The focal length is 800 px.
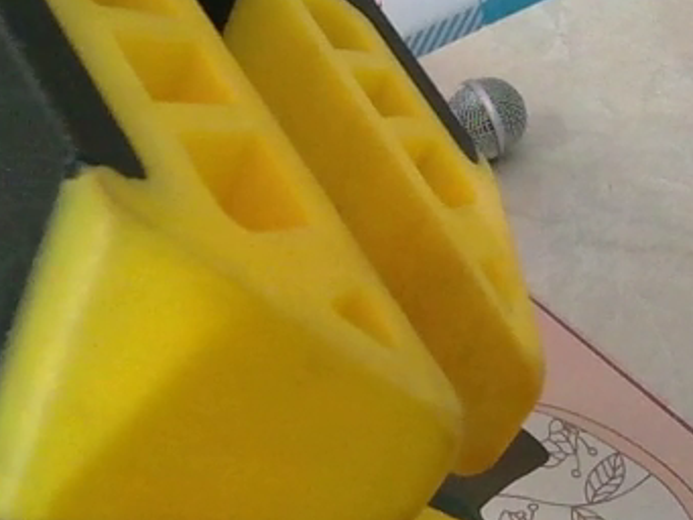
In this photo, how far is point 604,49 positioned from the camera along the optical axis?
1.867ft

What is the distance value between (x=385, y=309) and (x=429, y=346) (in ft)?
0.070

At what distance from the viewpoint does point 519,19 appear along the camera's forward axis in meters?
0.642

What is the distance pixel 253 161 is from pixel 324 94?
26 mm

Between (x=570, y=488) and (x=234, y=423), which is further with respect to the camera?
(x=570, y=488)

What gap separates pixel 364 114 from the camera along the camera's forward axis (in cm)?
9.0

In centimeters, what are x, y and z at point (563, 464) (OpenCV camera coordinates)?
(6.0, 5.7, 23.3)

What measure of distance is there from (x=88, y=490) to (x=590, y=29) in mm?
599

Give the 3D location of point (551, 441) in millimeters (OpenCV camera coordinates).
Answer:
(58, 52, 240)

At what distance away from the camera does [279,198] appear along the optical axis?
0.069 m

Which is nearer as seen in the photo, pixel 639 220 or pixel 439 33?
pixel 639 220

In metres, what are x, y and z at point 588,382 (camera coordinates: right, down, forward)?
(0.072, 0.037, 0.252)

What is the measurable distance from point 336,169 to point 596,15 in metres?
0.577

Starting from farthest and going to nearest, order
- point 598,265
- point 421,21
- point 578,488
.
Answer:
point 421,21, point 598,265, point 578,488

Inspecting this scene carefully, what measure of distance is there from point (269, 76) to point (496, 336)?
4.1 cm

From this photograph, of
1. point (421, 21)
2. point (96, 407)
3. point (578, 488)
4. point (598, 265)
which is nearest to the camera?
point (96, 407)

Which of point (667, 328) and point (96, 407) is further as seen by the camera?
point (667, 328)

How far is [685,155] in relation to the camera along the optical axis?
1.494 feet

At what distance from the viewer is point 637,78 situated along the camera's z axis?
52.9cm

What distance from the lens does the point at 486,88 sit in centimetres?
47.6

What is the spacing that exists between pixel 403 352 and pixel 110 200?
0.028 meters

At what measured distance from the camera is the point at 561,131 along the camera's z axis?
1.666ft

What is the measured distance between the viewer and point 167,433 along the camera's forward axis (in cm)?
6.1
